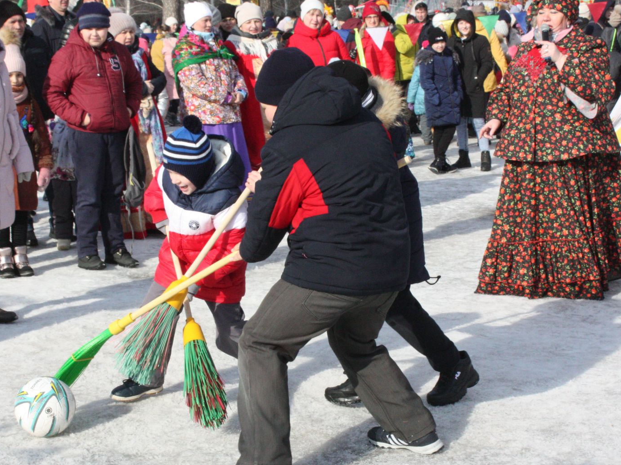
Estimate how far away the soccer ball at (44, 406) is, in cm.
391.4
